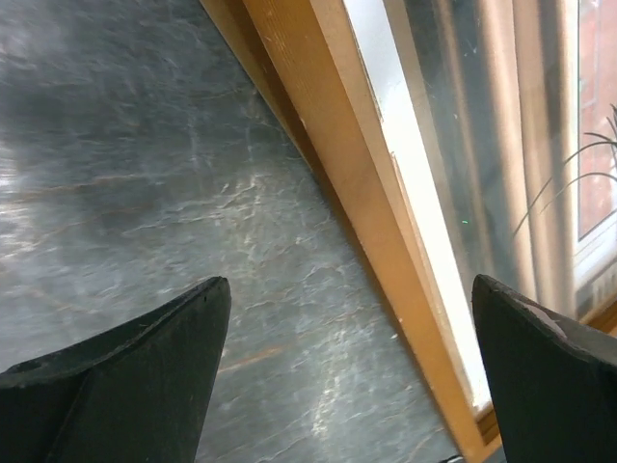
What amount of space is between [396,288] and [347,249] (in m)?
0.041

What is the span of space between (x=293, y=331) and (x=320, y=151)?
99 millimetres

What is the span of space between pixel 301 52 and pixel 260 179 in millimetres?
53

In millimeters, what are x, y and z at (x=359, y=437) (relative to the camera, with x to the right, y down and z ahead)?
(37, 147, 295)

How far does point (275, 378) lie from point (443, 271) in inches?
4.68

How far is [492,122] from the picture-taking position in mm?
219

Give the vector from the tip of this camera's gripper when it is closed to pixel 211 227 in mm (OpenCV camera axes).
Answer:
(-55, -21, 31)

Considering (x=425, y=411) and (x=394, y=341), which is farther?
(x=425, y=411)

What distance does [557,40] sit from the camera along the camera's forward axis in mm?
213

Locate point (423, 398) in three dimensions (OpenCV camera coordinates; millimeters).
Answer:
(89, 129, 311)

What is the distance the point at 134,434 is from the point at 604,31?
0.292 m

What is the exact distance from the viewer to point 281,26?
5.95 inches

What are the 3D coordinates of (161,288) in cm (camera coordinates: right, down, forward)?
(-6.1, 2.4, 18.3)

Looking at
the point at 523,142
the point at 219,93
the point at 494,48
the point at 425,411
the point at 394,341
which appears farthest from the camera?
the point at 425,411

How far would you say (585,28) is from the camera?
216 mm

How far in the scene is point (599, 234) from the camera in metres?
0.312

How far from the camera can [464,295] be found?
273 mm

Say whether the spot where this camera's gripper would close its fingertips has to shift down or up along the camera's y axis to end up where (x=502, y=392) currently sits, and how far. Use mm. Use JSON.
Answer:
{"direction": "down", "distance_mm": 26}

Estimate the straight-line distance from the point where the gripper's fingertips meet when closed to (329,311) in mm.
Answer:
85

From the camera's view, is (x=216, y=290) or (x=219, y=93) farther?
(x=219, y=93)

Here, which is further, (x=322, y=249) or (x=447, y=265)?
(x=447, y=265)

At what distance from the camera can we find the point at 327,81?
166 millimetres

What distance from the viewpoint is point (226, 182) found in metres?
0.174

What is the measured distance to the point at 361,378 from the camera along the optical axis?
0.266 metres

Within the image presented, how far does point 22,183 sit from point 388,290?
0.168 m

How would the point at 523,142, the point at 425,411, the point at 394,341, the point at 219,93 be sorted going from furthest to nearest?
the point at 425,411
the point at 394,341
the point at 523,142
the point at 219,93

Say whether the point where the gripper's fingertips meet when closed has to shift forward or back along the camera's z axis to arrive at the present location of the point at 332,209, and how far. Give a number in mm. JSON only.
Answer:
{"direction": "forward", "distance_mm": 53}
